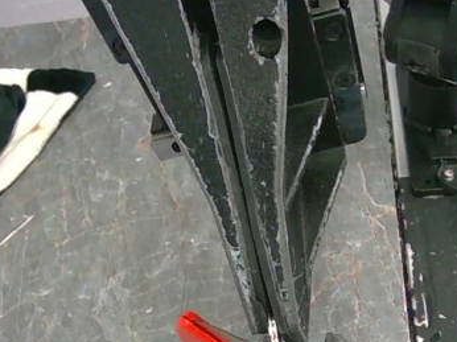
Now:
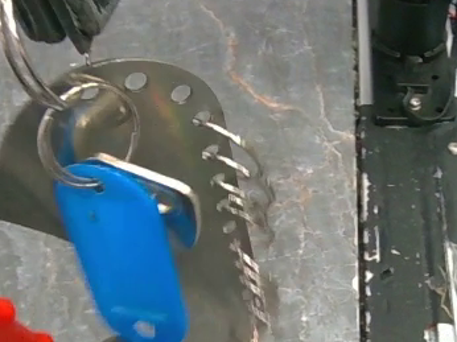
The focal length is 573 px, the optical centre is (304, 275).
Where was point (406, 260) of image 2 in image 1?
[452, 324]
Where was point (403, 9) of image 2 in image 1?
[431, 91]
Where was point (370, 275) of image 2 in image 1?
[421, 339]
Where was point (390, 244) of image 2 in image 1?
[436, 309]
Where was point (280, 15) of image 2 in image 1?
hidden
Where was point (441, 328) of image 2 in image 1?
out of view
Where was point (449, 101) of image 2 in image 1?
out of view
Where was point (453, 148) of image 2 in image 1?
out of view
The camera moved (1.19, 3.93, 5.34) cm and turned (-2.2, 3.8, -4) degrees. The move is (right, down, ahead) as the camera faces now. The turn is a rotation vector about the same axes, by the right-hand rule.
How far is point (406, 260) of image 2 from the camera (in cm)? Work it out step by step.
Same point in image 1: (452, 324)
Lens distortion: small
Without the rotation = (452, 324) rotated by (2.2, -3.8, 4) degrees = (409, 310)
Parallax in y = 310 - 260 = 50 px
Pixels from centre = 310 - 275 = 35 px
Depth = (focal length * move down - pixels from centre * move ahead) / parallax = (573 * 3.93 - 35 * 5.34) / 50 = (2251.89 - 186.9) / 50 = 2064.99 / 50 = 41.3 cm
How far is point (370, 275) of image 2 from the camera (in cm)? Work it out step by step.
Same point in image 1: (421, 339)
Lens distortion: small
Without the rotation = (421, 339) rotated by (2.2, -3.8, 4) degrees = (378, 323)
Parallax in y = 323 - 275 = 48 px
Pixels from centre = 323 - 275 = 48 px
Depth = (focal length * move down - pixels from centre * move ahead) / parallax = (573 * 3.93 - 48 * 5.34) / 48 = (2251.89 - 256.32) / 48 = 1995.57 / 48 = 41.6 cm
